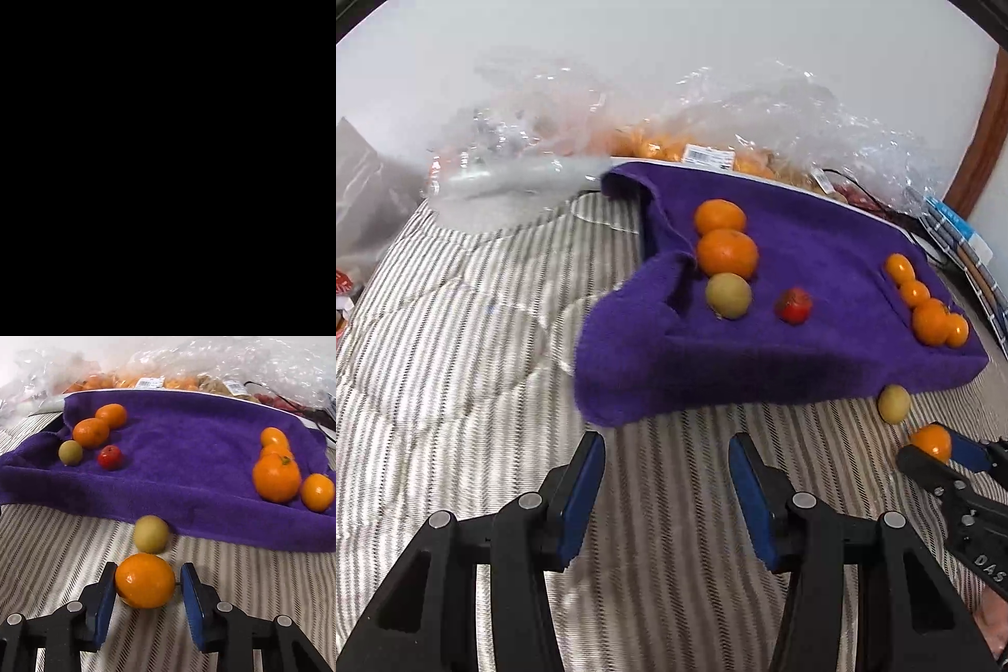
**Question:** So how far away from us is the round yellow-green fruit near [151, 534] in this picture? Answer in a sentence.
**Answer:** The round yellow-green fruit near [151, 534] appears at a camera distance of 0.128 meters.

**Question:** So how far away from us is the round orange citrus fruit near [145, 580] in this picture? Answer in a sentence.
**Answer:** The round orange citrus fruit near [145, 580] appears at a camera distance of 0.095 meters.

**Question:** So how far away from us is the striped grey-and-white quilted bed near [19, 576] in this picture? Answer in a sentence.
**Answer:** The striped grey-and-white quilted bed near [19, 576] appears at a camera distance of 0.119 meters.

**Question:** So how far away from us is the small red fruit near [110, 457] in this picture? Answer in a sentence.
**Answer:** The small red fruit near [110, 457] appears at a camera distance of 0.182 meters.

